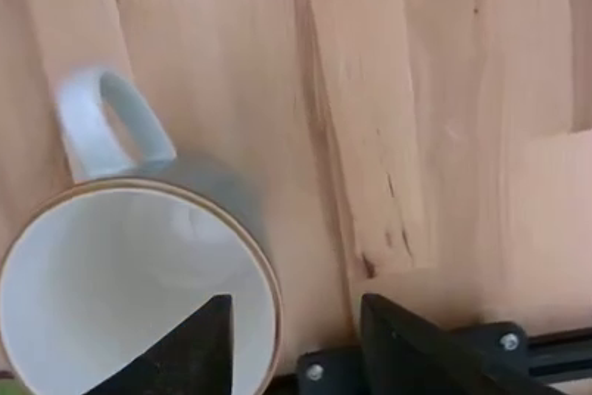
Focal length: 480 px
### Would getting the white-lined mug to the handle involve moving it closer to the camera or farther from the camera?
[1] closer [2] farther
1

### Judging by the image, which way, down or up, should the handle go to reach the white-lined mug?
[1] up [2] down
2

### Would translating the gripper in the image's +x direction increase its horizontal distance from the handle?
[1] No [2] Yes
2

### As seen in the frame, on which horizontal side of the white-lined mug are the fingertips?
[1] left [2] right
2

